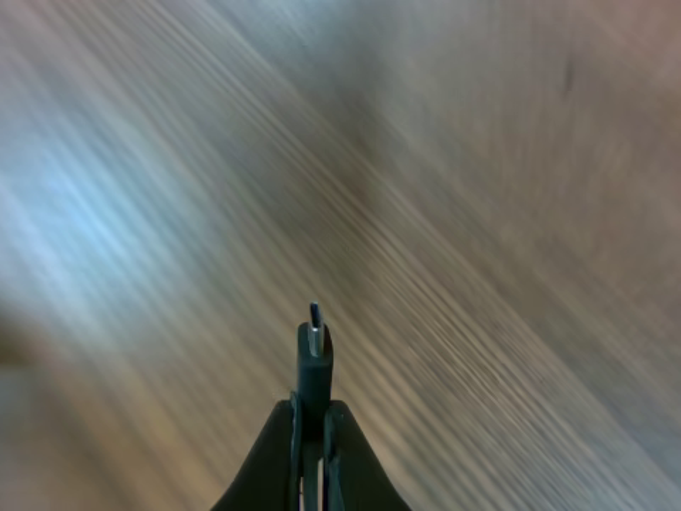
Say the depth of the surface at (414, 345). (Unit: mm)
152mm
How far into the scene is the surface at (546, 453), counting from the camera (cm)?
14.9cm
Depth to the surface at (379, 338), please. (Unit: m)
0.154m
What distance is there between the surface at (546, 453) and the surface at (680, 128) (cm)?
10.4cm
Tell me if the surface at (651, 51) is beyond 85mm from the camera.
yes
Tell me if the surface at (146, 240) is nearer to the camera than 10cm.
no
